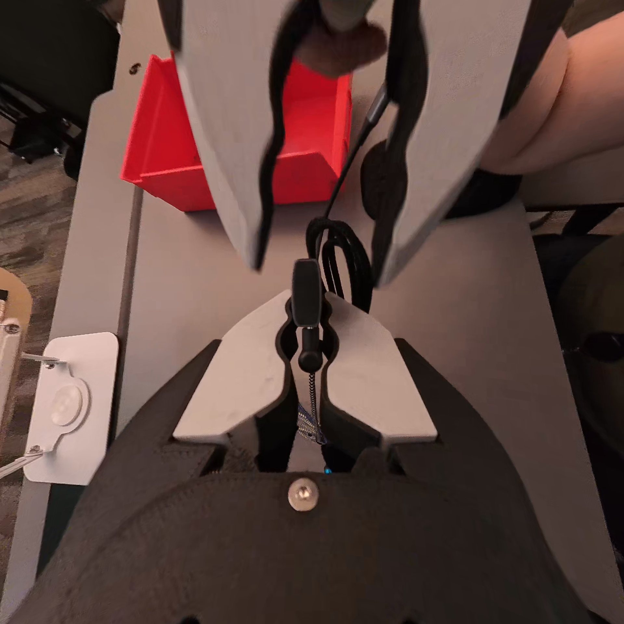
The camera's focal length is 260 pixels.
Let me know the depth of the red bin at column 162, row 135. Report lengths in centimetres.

Along the camera's viewing axis, the red bin at column 162, row 135 is 40.7 cm out.

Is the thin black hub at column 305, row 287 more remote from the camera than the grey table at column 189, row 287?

No.

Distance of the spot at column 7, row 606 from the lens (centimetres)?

From the lens, the spot at column 7, row 606 is about 38.0 cm away.

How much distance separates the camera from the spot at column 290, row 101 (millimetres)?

In this image, the depth of the spot at column 290, row 101 is roughly 433 mm.

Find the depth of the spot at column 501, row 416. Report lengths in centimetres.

Relative to the camera, the spot at column 501, row 416 sits at a depth of 27.3 cm.

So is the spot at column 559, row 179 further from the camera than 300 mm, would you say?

Yes.

